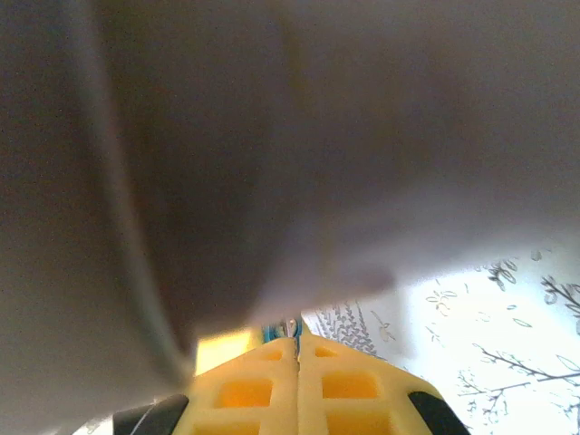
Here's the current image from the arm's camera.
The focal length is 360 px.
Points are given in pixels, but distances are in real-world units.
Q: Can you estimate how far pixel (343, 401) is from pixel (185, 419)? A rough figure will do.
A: My estimate is 27 mm.
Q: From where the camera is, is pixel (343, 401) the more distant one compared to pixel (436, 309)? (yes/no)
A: no
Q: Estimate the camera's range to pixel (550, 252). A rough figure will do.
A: Somewhere near 81 mm.
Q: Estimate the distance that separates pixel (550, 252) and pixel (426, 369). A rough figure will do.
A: Around 89 mm, point to point.
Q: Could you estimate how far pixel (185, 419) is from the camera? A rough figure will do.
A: It's about 57 mm away.
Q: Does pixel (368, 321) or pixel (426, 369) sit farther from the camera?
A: The more distant is pixel (368, 321).
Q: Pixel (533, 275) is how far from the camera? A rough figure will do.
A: Its depth is about 87 mm.
